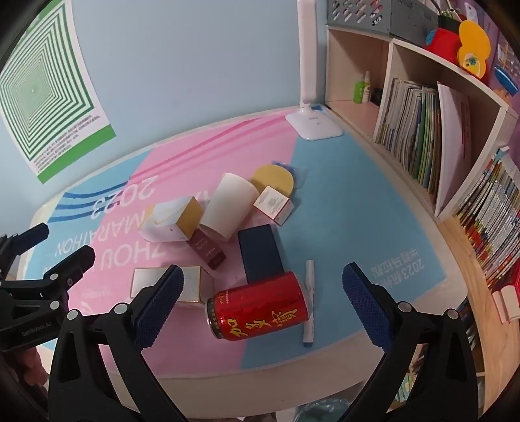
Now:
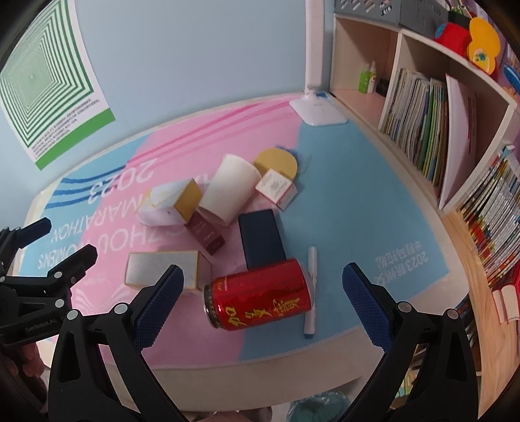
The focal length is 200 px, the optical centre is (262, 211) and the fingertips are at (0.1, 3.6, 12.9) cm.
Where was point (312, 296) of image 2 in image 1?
[309, 307]
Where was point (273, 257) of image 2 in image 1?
[272, 271]
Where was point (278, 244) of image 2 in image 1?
[276, 258]
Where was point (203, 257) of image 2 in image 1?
[205, 272]
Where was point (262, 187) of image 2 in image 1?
[260, 204]
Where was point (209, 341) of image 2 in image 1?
[212, 352]
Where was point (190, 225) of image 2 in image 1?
[192, 242]
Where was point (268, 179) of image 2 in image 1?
[266, 195]
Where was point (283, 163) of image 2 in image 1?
[280, 179]
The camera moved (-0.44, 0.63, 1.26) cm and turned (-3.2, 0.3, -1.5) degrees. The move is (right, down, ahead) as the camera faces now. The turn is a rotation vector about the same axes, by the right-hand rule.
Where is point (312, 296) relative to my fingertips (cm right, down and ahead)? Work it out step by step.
Match in image 1: (309, 307)
Lens distortion: too large to triangulate
Depth by eye ≈ 18.7 cm
Right of the camera ≈ 5.1 cm
Down from the camera ≈ 8.8 cm
From the fingertips = (right, down, depth) − fingertips = (5.1, 8.8, 18.7) − (0.1, 3.6, 12.9) = (5.0, 5.2, 5.8) cm
If I closed now, would that point be between the fingertips? no
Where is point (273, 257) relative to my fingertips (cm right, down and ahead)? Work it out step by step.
Match in image 1: (272, 271)
Lens distortion: small
With the camera's turn undone = (272, 271) rotated by (3.2, -0.3, 1.5) degrees = (269, 259)
Disparity in x = 269 − 273 = -4 px, too small to triangulate
Depth by eye ≈ 24.7 cm
Right of the camera = (x − centre x) × depth / focal length = (273 − 262) × 24.7 / 200 = 1.4 cm
Down from the camera = (y − centre y) × depth / focal length = (257 − 211) × 24.7 / 200 = 5.7 cm
From the fingertips = (right, down, depth) − fingertips = (1.4, 5.7, 24.7) − (0.1, 3.6, 12.9) = (1.3, 2.1, 11.8) cm
If I closed now, would that point be between the fingertips? no
